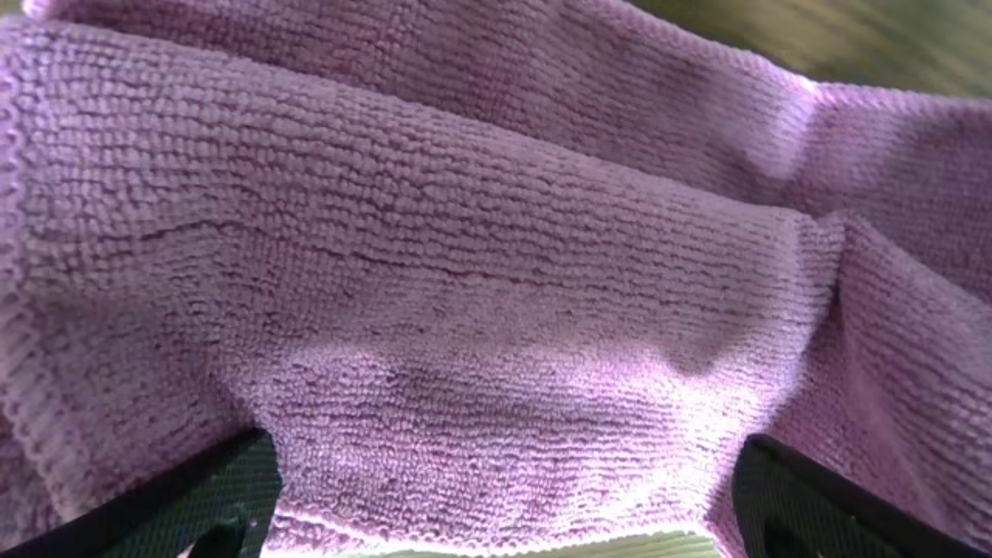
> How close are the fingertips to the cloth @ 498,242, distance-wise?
That's about 4.1 cm.
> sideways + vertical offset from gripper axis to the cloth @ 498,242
It's 0.1 cm to the right and 4.0 cm up in the gripper's frame.
